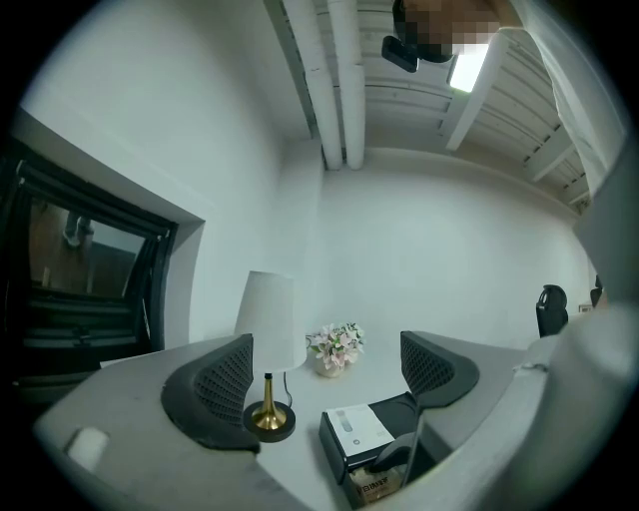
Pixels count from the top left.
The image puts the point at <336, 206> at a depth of 1.33 metres.
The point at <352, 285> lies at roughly 1.18 metres from the camera.
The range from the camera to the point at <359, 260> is 1.20 metres.
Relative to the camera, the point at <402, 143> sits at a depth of 1.22 metres.
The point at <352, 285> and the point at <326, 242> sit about 0.43 metres from each other.
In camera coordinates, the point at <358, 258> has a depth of 1.21 metres.
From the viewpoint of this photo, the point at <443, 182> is 1.17 metres away.
